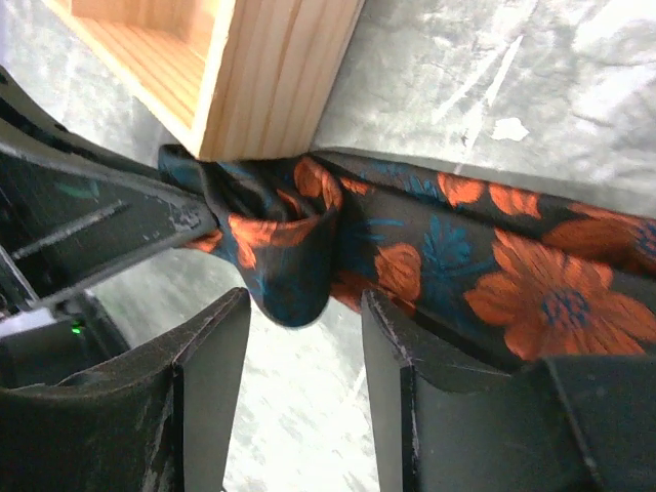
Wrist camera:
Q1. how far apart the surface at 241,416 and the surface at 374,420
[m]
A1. The distance is about 0.146 metres.

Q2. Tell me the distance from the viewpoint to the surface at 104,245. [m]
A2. Approximately 0.189 metres.

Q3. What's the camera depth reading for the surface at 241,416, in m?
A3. Around 0.243 metres.

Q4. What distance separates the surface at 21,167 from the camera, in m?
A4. 0.172 metres or so.

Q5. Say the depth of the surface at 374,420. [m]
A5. Depth: 0.119 metres.

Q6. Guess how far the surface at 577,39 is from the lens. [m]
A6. The depth is 0.106 metres.

